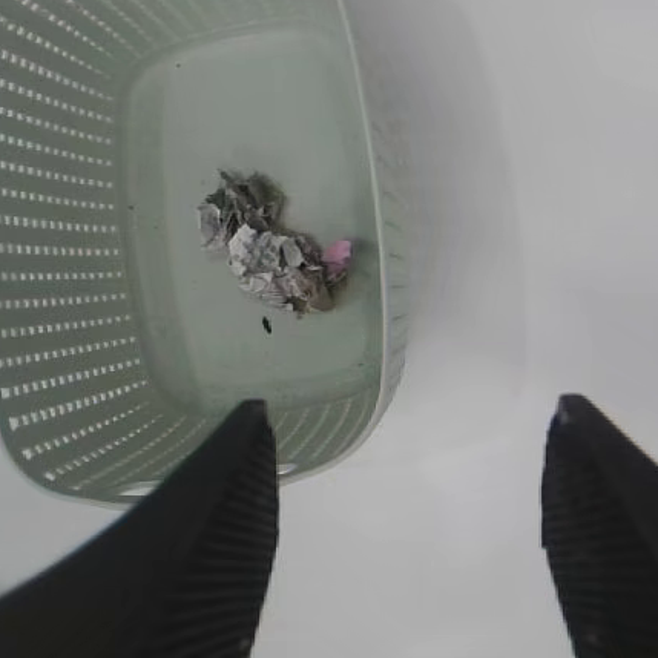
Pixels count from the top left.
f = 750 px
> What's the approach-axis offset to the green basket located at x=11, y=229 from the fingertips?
Roughly 0.186 metres
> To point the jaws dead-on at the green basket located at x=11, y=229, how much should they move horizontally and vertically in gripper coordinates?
Left 0.154 metres / down 0.041 metres
